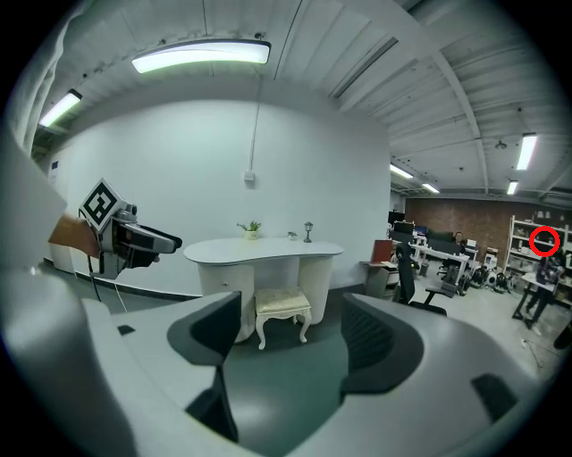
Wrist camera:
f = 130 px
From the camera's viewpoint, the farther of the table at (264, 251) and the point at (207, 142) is the point at (207, 142).
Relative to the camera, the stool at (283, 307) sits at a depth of 82 centimeters.
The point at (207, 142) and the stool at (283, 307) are 157 centimeters apart.
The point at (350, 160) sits 150 centimeters from the camera.
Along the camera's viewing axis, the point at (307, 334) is 102 centimeters out.
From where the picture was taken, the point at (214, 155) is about 110 centimeters away.
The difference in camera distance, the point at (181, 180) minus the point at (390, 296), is -44 centimeters.
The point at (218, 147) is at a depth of 109 centimeters.
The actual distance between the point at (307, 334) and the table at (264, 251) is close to 87 centimeters.
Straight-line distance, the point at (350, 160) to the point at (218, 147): 150 centimeters.
